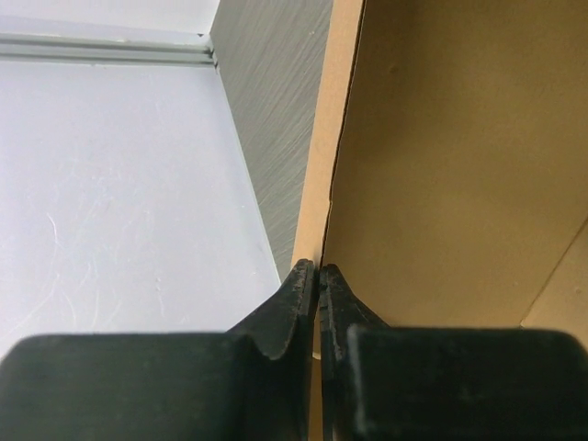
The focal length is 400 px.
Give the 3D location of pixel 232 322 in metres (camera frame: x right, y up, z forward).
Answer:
(-0.104, -0.176, 0.687)

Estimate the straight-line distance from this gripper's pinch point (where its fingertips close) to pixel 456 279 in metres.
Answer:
0.131

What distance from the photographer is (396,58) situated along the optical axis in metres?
0.168

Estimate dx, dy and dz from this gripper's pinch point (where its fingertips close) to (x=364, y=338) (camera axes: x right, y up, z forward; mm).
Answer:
(-2, 8, -115)

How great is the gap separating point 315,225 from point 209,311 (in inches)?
22.68

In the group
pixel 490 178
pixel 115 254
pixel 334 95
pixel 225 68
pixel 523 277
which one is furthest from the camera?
pixel 225 68

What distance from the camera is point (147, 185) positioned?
2.298 feet

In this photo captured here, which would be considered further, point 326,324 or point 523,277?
point 523,277

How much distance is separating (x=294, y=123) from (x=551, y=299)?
37.0 cm

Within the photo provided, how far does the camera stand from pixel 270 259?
26.62 inches

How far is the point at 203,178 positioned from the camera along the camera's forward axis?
74.7cm

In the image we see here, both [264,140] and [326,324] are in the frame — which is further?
[264,140]

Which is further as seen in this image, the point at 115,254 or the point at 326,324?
the point at 115,254

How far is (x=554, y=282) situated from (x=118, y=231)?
0.613 m

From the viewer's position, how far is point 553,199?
0.744 ft

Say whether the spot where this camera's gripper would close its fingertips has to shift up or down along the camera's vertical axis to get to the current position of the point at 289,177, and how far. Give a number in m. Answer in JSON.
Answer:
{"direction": "up", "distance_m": 0.078}

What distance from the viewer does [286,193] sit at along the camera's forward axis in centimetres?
57.4

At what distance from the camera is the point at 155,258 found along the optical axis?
2.193 feet

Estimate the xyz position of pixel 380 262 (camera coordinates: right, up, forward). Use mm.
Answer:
(48, -23, 216)

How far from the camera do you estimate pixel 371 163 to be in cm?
19.0

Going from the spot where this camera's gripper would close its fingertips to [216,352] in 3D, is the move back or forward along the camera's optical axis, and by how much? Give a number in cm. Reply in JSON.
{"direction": "back", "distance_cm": 11.5}

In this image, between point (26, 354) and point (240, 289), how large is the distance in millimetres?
688

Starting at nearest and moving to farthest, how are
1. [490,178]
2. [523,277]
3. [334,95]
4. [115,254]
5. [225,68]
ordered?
[334,95] → [490,178] → [523,277] → [115,254] → [225,68]

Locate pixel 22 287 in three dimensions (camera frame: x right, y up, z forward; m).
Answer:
(-0.384, -0.095, 0.585)

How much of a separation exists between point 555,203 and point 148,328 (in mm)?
586

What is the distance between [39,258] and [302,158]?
0.417 m

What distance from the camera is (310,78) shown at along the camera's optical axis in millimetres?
471
